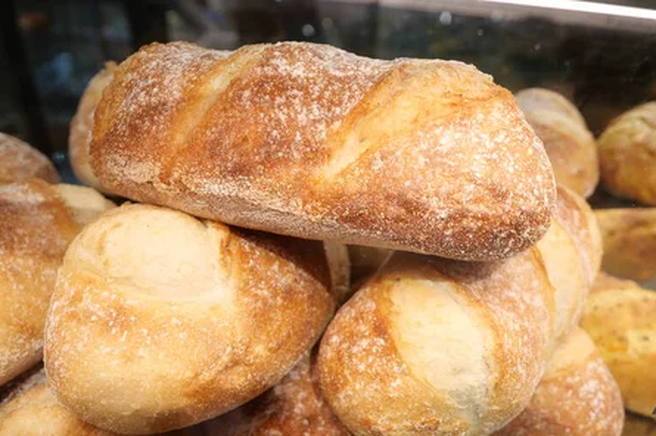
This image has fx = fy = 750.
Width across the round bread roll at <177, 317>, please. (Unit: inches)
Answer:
4.7
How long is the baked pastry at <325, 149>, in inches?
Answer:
7.4
